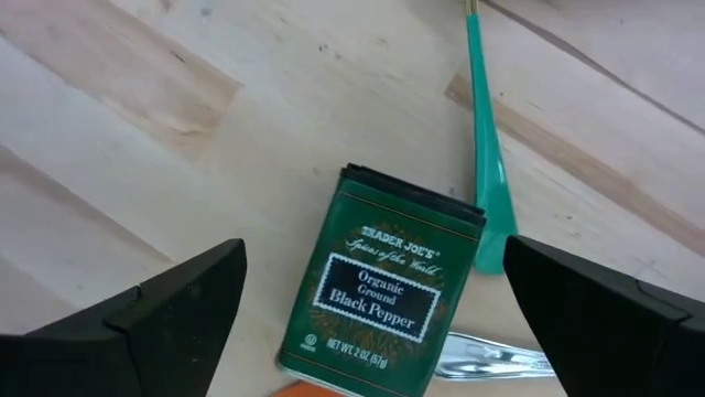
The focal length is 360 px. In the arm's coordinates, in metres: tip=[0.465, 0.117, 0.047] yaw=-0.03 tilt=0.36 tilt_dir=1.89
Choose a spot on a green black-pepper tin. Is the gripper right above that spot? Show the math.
Green black-pepper tin: at (379, 280)
Where the gripper would land: (387, 246)
Offset right in the picture ≈ -0.003 m
Offset up in the picture ≈ -0.013 m
Picture right, in the arm's axes = (cos(yaw), sin(yaw)) = (cos(-0.03), sin(-0.03)) = (1.000, -0.030)
Picture up, in the arm's axes = (-sin(yaw), cos(yaw)) = (0.030, 1.000)
Move = offset right · picture right + offset up · picture up = -0.003 · (1.000, -0.030) + (-0.013) · (0.030, 1.000) = (-0.003, -0.013) m
New position = tip + move = (0.465, 0.117) + (-0.003, -0.013) = (0.462, 0.104) m
Length of the move = √((-0.003)² + (-0.013)²) = 0.013 m
Lined up (within 0.02 m)? 0.013 < 0.02, so yes
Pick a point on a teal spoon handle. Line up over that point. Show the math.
Teal spoon handle: at (484, 165)
Where the gripper would land: (387, 246)
Offset right in the picture ≈ 0.041 m
Offset up in the picture ≈ 0.030 m
Picture right, in the arm's axes = (cos(yaw), sin(yaw)) = (cos(-0.03), sin(-0.03)) = (1.000, -0.030)
Picture up, in the arm's axes = (-sin(yaw), cos(yaw)) = (0.030, 1.000)
Move = offset right · picture right + offset up · picture up = 0.041 · (1.000, -0.030) + 0.030 · (0.030, 1.000) = (0.042, 0.029) m
New position = tip + move = (0.465, 0.117) + (0.042, 0.029) = (0.507, 0.146) m
Length of the move = √(0.042² + 0.029²) = 0.051 m
Lined up to begin with (within 0.02 m)? 0.051 ≥ 0.02, so no
